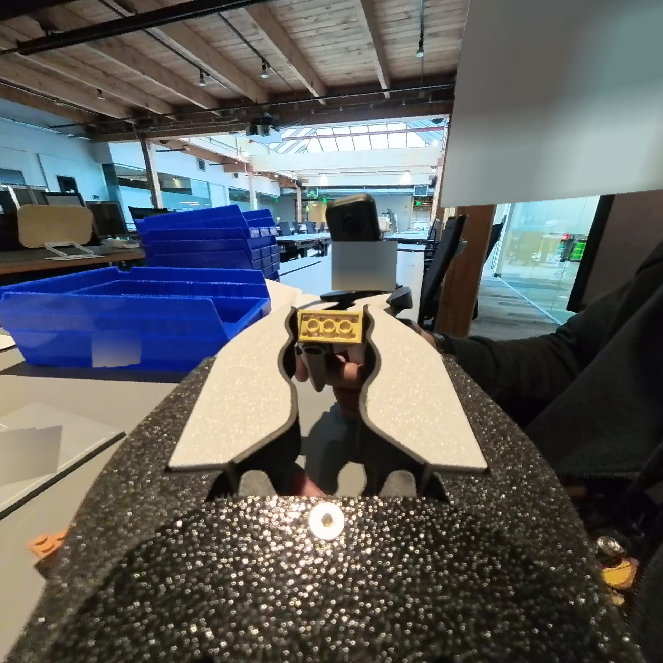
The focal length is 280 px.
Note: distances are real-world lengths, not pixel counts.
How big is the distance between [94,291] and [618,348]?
0.672 metres

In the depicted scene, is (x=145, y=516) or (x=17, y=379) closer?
(x=145, y=516)

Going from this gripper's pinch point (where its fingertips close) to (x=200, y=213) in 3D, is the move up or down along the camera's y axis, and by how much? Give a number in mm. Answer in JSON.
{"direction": "up", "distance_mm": 266}

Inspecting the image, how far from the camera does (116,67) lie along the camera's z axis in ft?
15.178

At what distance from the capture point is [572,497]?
0.624 feet

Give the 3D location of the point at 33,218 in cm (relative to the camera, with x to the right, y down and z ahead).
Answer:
(-155.5, -59.0, 145.1)

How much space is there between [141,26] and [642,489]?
517.1cm

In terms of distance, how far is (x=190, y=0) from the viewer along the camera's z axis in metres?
3.226

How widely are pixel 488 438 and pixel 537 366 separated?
284mm

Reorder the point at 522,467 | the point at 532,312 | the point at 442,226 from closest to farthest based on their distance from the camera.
the point at 522,467
the point at 532,312
the point at 442,226

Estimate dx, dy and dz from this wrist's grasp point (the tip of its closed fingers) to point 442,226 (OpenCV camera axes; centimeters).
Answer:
(188.4, -176.7, 457.6)

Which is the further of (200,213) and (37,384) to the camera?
(200,213)

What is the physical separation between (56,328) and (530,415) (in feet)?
1.805

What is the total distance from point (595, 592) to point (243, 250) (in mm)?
710

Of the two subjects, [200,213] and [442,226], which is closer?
[200,213]

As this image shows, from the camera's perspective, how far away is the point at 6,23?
3507mm

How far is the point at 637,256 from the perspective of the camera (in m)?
0.572

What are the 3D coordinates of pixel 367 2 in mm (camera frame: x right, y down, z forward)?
(418, -3774, 3195)

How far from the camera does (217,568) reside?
0.143ft

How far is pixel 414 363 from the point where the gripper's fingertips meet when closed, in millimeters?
63

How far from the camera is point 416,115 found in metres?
4.941

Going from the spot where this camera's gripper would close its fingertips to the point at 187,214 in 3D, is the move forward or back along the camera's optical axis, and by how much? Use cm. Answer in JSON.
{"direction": "forward", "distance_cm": 51.6}

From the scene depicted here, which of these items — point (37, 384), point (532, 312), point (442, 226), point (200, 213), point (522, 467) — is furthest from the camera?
point (442, 226)

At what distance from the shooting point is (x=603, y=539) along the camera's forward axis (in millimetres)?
163

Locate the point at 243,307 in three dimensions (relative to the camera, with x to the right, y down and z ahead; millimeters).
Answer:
(-163, -44, 515)

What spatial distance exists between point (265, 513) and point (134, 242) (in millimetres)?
2725

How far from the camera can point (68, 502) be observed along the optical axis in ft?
0.634
